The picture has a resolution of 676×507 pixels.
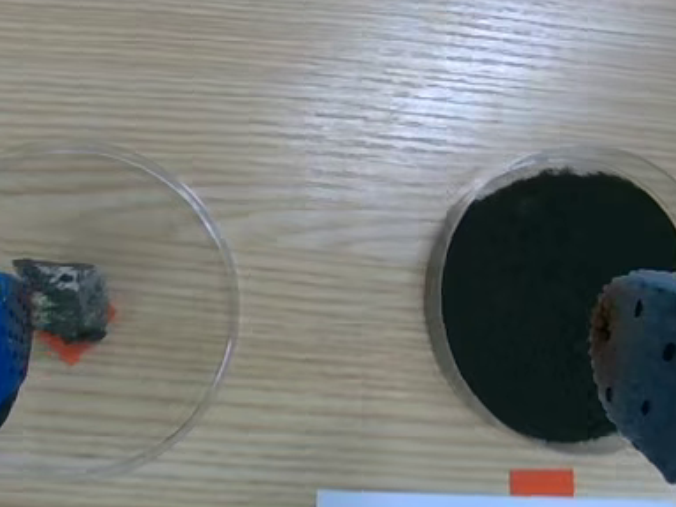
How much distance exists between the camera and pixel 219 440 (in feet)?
0.635

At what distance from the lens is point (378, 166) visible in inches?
8.47

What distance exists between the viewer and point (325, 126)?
8.40 inches

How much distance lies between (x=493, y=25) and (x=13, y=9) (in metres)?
0.146

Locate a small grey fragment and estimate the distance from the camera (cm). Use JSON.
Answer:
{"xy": [64, 297], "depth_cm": 16.6}

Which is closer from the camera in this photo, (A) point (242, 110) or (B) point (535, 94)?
(A) point (242, 110)

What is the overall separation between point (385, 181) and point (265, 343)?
2.40 inches

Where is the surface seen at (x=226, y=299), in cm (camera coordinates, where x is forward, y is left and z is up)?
(20.0, 3.2, -1.3)

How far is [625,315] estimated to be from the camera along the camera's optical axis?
0.351ft

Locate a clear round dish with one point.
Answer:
(135, 216)

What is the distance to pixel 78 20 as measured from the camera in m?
0.202

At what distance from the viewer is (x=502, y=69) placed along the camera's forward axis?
228mm

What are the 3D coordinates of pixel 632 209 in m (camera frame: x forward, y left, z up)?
(0.228, -0.090, 0.013)

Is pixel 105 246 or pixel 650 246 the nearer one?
pixel 105 246

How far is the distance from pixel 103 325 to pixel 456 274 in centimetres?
10.4

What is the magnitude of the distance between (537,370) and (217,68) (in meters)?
0.131

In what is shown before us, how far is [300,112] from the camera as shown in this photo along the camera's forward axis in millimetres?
212

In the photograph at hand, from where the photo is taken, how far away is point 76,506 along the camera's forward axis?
18.3 centimetres

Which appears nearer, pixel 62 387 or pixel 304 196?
pixel 62 387
